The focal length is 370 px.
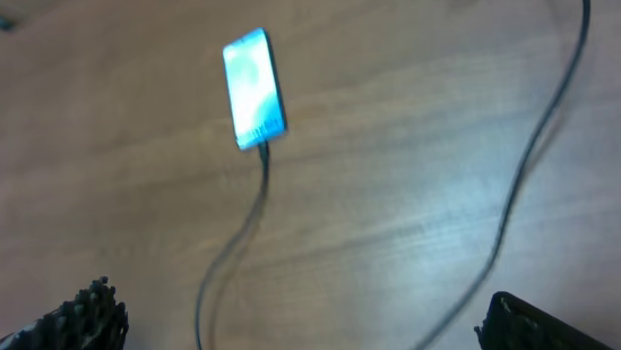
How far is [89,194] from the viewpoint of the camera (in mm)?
613

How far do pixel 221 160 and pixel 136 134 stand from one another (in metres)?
0.188

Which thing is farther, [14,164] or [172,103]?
[14,164]

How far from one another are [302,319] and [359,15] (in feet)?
1.198

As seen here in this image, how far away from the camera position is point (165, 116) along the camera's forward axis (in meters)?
0.567

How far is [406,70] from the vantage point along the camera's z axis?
0.408 m

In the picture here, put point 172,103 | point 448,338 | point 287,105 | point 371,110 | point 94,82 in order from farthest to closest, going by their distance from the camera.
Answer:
point 94,82 → point 172,103 → point 287,105 → point 371,110 → point 448,338

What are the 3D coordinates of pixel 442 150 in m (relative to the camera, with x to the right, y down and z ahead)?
(0.136, -0.026, 0.375)

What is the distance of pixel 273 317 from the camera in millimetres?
423

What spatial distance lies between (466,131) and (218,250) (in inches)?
12.87

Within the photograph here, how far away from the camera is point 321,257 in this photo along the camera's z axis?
411 millimetres

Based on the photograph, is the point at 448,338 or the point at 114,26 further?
the point at 114,26

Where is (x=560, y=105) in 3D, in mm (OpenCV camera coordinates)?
(231, -64, 336)

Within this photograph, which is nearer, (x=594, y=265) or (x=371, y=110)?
(x=594, y=265)

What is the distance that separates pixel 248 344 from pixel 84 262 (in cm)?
33.6

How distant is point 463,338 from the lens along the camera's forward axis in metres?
0.335

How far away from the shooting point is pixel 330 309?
39.5cm

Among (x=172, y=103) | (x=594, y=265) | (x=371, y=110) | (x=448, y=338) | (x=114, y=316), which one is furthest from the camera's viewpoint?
(x=172, y=103)

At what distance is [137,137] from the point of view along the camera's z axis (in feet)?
1.928

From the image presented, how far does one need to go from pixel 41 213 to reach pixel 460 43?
74.1cm

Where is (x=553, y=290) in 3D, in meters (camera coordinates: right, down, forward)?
(0.209, 0.099, 0.312)

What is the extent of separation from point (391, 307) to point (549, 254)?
15.0 cm

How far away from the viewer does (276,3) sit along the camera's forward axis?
51.1cm
